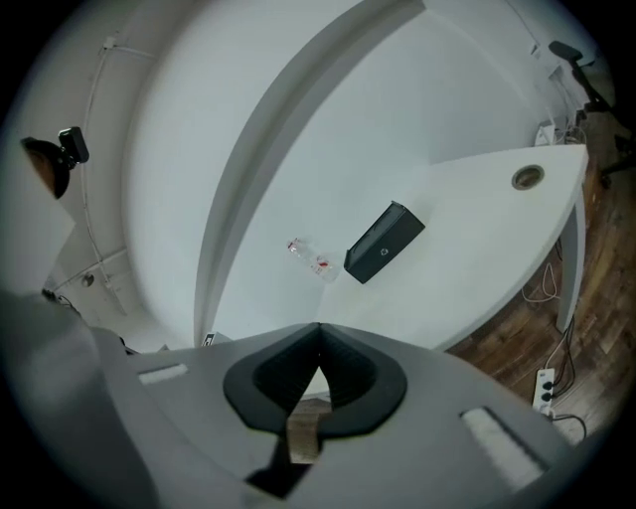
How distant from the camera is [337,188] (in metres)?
0.630

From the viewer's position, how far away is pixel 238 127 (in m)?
0.457

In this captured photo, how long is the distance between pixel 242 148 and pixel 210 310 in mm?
1480

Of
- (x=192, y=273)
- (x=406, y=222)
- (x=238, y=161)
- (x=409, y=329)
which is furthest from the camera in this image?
(x=192, y=273)

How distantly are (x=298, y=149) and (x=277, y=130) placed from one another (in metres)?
0.146

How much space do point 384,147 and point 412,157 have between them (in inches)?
5.15

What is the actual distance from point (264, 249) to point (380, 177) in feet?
2.269

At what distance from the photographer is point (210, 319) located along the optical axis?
1.337 m

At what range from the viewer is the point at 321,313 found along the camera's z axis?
0.594 meters

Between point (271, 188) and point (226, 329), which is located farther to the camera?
point (226, 329)

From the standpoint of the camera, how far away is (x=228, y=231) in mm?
835

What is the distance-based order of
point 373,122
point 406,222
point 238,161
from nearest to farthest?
point 406,222 < point 373,122 < point 238,161

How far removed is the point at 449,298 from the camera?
0.571 feet

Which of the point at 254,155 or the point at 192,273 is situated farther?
the point at 192,273

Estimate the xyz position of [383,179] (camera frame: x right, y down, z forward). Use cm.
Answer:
(26.9, -30.7, 57.7)

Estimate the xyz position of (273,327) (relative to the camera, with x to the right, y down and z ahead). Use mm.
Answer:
(-370, 611, 1102)

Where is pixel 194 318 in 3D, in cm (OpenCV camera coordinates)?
(-119.2, 63.8, 110.8)

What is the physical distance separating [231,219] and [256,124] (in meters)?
0.527

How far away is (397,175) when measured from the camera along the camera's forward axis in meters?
0.558

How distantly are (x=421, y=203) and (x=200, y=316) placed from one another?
192.9 cm

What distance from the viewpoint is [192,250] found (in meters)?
0.761

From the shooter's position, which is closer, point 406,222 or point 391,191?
point 406,222

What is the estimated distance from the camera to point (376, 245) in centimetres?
37.5
